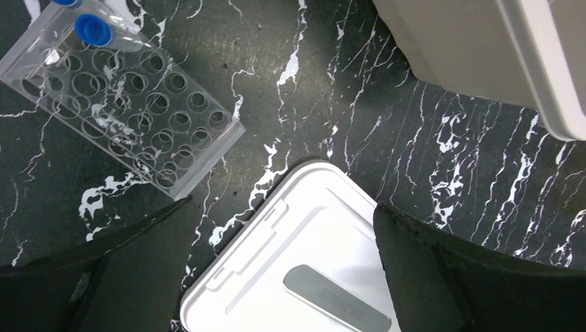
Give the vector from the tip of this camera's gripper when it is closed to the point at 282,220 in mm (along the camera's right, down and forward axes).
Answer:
(-3, 32, 136)

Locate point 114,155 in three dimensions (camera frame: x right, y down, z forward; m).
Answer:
(-0.135, -0.011, 0.232)

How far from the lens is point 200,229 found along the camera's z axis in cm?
27.1

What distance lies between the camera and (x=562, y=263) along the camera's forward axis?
0.448 m

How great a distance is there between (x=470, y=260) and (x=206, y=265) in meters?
0.254

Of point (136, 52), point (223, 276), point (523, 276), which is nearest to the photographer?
point (523, 276)

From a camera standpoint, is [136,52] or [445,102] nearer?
[136,52]

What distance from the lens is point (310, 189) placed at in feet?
0.928

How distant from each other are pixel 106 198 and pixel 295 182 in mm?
159

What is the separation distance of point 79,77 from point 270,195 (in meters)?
0.174

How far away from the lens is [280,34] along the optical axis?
23.8cm

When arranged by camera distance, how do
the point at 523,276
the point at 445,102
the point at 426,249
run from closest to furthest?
the point at 523,276 < the point at 426,249 < the point at 445,102

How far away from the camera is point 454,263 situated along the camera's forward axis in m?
0.077

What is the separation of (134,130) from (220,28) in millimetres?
101

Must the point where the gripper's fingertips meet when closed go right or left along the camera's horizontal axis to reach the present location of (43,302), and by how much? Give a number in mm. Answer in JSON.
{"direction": "left", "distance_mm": 45}

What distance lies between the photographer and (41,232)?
0.235 meters

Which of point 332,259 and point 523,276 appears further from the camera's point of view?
point 332,259

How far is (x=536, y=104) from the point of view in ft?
0.505

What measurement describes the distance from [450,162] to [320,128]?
16.2cm

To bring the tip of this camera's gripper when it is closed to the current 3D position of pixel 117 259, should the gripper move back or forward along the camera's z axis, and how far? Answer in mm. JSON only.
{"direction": "back", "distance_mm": 68}

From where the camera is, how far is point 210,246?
0.280 metres

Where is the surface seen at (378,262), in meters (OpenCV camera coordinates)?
(0.101, 0.104, 0.331)

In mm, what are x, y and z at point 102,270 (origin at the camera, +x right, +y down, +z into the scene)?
(-47, 26, 75)

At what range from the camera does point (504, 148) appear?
13.50 inches

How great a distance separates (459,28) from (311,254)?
0.226 meters

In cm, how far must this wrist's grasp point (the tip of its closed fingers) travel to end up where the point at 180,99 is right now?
13.4

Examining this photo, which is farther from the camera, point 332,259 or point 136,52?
point 332,259
